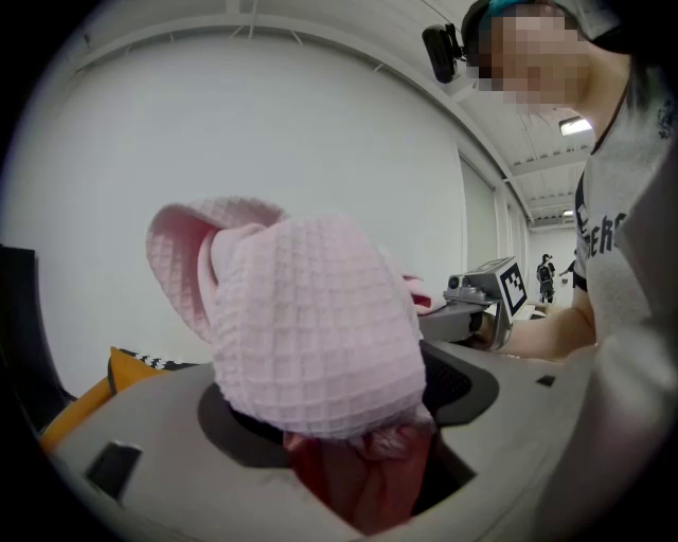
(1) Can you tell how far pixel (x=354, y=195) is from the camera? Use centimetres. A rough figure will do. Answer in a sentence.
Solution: The camera is separated from pixel (x=354, y=195) by 72cm.
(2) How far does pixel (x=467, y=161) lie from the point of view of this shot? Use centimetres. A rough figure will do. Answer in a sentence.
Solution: Seen from the camera, pixel (x=467, y=161) lies at a depth of 140cm.
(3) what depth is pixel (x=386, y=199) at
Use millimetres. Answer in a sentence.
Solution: The camera sees pixel (x=386, y=199) at a depth of 795mm.
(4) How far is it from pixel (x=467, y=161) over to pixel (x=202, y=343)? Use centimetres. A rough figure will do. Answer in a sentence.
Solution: The vector from pixel (x=467, y=161) to pixel (x=202, y=343) has a length of 273cm.
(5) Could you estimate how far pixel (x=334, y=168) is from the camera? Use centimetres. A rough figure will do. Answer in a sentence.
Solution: Pixel (x=334, y=168) appears at a camera distance of 68cm.
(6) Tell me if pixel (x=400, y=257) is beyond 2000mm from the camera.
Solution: No
